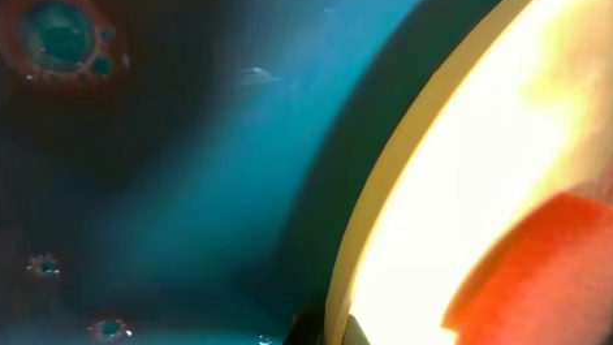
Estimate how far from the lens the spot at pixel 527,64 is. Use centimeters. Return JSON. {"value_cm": 8.7}
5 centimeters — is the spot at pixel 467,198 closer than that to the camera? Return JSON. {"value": false}
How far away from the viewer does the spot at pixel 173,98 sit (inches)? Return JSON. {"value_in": 2.7}
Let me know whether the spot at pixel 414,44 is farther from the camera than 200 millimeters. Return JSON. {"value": false}
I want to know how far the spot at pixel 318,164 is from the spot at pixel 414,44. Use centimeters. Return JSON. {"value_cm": 2.9}
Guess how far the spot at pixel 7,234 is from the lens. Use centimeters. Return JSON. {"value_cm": 7.0}
